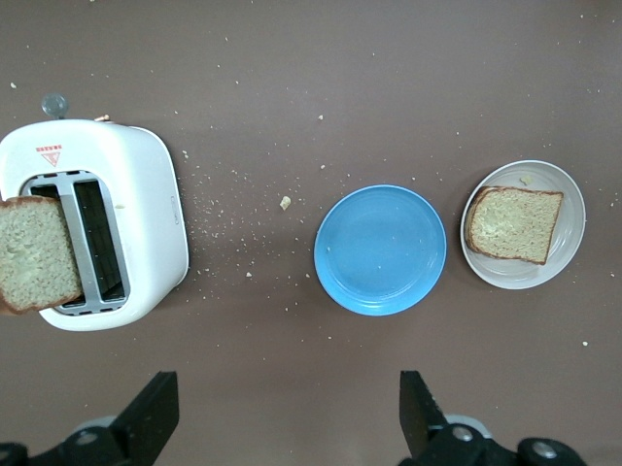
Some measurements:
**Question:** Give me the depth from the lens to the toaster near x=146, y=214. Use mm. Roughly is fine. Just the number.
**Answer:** 403

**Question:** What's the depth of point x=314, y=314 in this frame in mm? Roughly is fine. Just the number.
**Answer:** 590

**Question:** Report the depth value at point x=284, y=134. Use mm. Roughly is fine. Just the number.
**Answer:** 535

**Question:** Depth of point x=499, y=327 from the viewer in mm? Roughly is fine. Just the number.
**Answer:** 618

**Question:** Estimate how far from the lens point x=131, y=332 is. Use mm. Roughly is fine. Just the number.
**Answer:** 573

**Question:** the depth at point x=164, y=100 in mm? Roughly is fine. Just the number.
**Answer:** 514

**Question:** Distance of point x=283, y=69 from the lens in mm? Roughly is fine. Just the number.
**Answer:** 518

